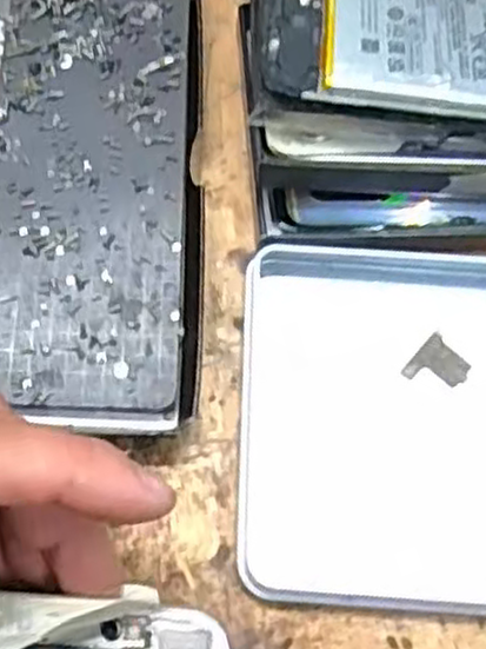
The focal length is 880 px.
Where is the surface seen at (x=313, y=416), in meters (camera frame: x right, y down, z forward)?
(0.020, 0.026, 0.268)

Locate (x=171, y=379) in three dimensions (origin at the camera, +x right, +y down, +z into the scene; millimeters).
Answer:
(-21, 16, 261)

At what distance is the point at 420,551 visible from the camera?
0.819 ft

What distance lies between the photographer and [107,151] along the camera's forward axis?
28.2 centimetres

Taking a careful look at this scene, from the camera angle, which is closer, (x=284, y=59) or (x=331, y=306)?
(x=284, y=59)

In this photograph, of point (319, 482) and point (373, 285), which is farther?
point (373, 285)

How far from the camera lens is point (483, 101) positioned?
0.840 feet

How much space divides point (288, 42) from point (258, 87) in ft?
0.055

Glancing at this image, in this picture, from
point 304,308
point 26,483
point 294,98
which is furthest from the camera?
point 304,308

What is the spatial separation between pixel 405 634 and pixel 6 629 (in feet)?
0.347

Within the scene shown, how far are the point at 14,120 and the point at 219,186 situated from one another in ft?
0.239

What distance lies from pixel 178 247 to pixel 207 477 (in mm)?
69

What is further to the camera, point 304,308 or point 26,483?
point 304,308

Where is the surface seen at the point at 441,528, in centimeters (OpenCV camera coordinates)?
(5.4, 5.4, 25.4)

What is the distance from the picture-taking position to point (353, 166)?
27.1 centimetres

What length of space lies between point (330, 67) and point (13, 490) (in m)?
0.150

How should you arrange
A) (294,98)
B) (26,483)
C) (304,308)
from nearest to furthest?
(26,483) < (294,98) < (304,308)

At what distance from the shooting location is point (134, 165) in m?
0.280

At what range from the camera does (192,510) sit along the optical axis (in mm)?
260

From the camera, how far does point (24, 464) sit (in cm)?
18.3

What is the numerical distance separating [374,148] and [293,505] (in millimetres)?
108

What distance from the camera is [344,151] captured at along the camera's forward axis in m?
0.270

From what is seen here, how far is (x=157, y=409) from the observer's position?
259mm
